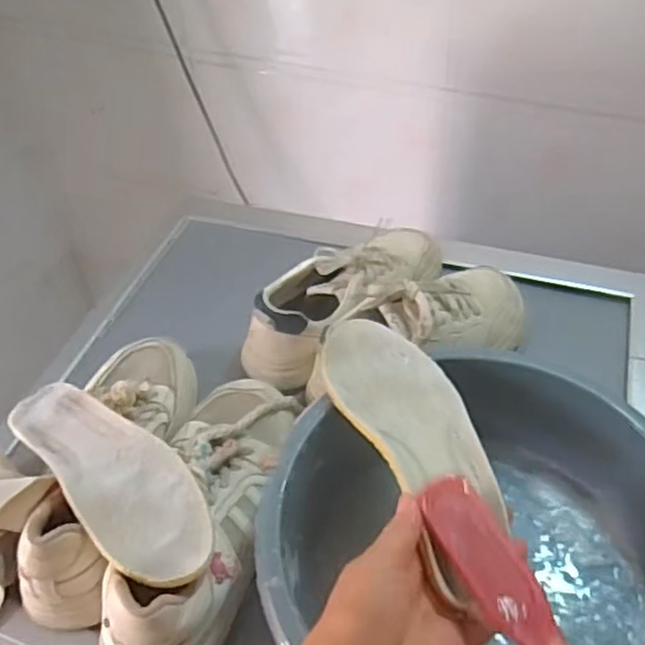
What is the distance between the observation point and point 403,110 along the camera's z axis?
109.7cm

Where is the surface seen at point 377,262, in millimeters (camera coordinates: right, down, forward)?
(54, -58, 660)

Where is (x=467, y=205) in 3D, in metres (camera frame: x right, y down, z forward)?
(0.240, -0.194, 1.124)

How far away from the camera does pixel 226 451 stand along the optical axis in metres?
0.555

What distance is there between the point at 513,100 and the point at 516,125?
43 mm

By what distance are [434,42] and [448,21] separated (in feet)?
0.140

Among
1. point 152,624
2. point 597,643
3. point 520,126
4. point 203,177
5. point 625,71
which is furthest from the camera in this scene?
point 203,177

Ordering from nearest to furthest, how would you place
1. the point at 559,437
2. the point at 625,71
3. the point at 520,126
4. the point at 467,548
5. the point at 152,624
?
the point at 467,548, the point at 152,624, the point at 559,437, the point at 625,71, the point at 520,126

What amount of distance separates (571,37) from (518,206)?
28.3cm

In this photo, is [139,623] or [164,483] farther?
[164,483]

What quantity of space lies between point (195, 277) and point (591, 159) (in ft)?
1.988

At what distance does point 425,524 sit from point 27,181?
1.419 meters

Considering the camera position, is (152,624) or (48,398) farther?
(48,398)

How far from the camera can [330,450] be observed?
52.2 cm

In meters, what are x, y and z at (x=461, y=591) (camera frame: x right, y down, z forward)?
(0.078, 0.152, 0.388)

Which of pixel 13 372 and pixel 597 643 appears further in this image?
pixel 13 372

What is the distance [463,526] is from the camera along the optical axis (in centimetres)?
40.0

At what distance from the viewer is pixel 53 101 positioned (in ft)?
4.718

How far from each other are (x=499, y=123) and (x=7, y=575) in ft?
2.811

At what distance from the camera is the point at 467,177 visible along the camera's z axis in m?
1.094

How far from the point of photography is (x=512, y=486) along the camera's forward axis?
56.8 centimetres

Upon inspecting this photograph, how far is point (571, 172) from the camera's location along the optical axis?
102.9 cm

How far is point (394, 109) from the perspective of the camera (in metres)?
1.108
